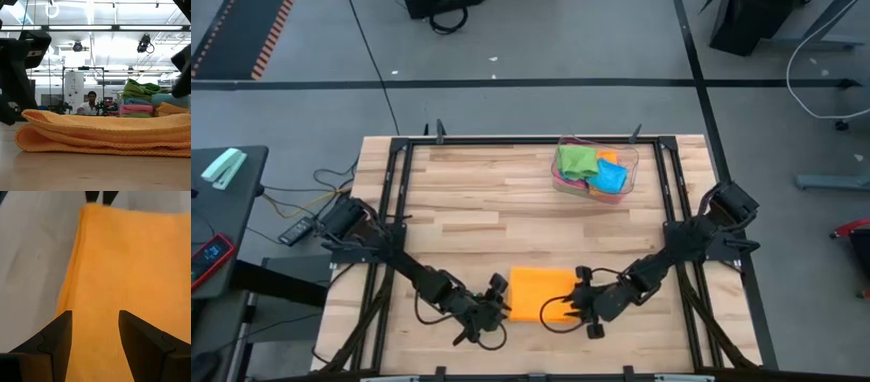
For alignment with the cloth seen at x=146, y=260, is a rightward move of the end effector required?
1: No 2: Yes
Answer:
2
Given the gripper's current pointing direction, how far ahead of the fingertips is the cloth seen at x=146, y=260?
1: 12.9 cm 2: 9.0 cm
Answer:
2
Where is the cloth seen at x=146, y=260 vertically relative to where my hand is pointing, in the wrist camera image? Answer in cm.
Answer:
up 1.8 cm
